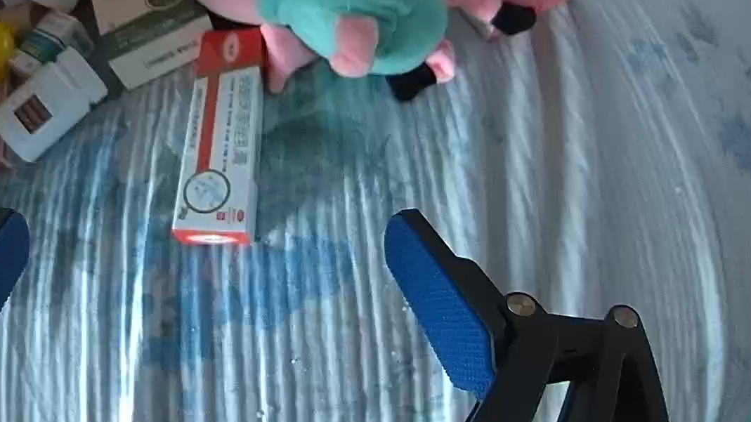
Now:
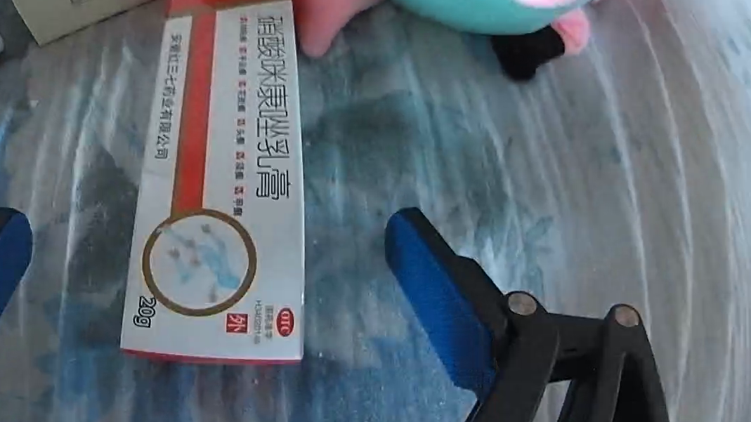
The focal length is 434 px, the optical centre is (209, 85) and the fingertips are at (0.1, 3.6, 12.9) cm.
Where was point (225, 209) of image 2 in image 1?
[218, 169]
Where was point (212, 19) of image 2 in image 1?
[218, 78]
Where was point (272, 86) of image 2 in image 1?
[243, 113]
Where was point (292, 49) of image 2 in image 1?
[256, 93]
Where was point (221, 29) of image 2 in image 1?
[222, 84]
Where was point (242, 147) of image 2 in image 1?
[227, 142]
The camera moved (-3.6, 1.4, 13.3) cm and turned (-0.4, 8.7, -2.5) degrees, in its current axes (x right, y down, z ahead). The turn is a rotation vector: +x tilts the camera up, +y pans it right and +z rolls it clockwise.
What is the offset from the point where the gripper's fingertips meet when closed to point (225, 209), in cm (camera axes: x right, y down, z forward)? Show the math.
Same point in image 1: (218, 169)
Lens distortion: small
With the camera's turn undone = (218, 169) rotated by (0.4, -8.7, 2.5) degrees = (148, 165)
Shift in x = 148 - 225 = -77 px
Pixels from centre = 148 - 209 = -61 px
Depth = (focal length × move right - pixels from centre × move ahead) / shift = (434 × (-3.6) - (-61) × 13.3) / (-77) = (-1562.4 - (-811.3)) / (-77) = -751.1 / (-77) = 9.8 cm
Right of the camera = (x - centre x) × depth / focal length = (225 - 209) × 9.8 / 434 = 0.4 cm
Down from the camera = (y - centre y) × depth / focal length = (209 - 85) × 9.8 / 434 = 2.8 cm
Offset = (right, down, depth) - fingertips = (0.4, 2.8, 9.8) - (0.1, 3.6, 12.9) = (0.3, -0.8, -3.1) cm
Would closing now pinch that exact spot? maybe
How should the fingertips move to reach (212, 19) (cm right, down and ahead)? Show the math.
Same point in image 1: (218, 78)
Lens distortion: small
With the camera's turn undone = (218, 78) rotated by (0.4, -8.7, 2.5) degrees = (152, 74)
Shift in x = 152 - 212 = -60 px
Pixels from centre = 152 - 209 = -57 px
Depth = (focal length × move right - pixels from centre × move ahead) / shift = (434 × (-3.6) - (-57) × 13.3) / (-60) = (-1562.4 - (-758.1)) / (-60) = -804.3 / (-60) = 13.4 cm
Right of the camera = (x - centre x) × depth / focal length = (212 - 209) × 13.4 / 434 = 0.1 cm
Down from the camera = (y - centre y) × depth / focal length = (19 - 85) × 13.4 / 434 = -2.0 cm
Offset = (right, down, depth) - fingertips = (0.1, -2.0, 13.4) - (0.1, 3.6, 12.9) = (0.0, -5.6, 0.5) cm
Would closing now pinch that exact spot? no
